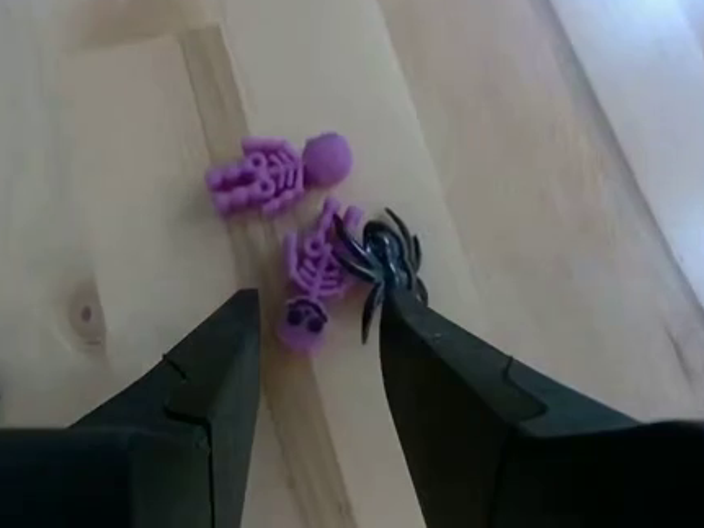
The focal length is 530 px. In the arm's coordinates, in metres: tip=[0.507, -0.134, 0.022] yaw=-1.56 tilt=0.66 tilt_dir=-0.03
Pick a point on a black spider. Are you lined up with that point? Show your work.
Black spider: at (386, 259)
Spot straight below the gripper: (327, 323)
Offset right in the picture: about 0.013 m
Offset up in the picture: about 0.015 m
Picture right, in the arm's axes = (cos(yaw), sin(yaw)) = (cos(-1.56), sin(-1.56)) = (0.011, -1.000)
Picture up, in the arm's axes = (-sin(yaw), cos(yaw)) = (1.000, 0.011)
Move = offset right * picture right + offset up * picture up = 0.013 * (0.011, -1.000) + 0.015 * (1.000, 0.011) = (0.015, -0.013) m
Goal = tip + move = (0.507, -0.134) + (0.015, -0.013) = (0.522, -0.147) m
Distance to move = sqrt(0.015^2 + (-0.013)^2) = 0.01985 m
Lined up (within 0.02 m)? 0.01985 < 0.02, so yes
